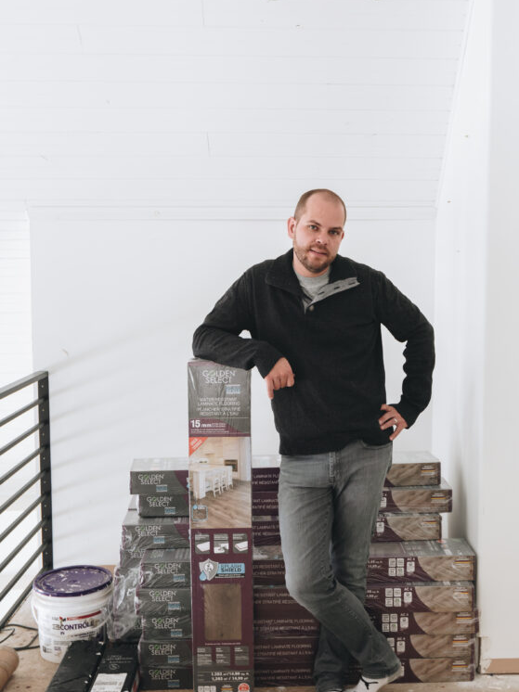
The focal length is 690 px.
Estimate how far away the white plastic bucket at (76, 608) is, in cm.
227.9
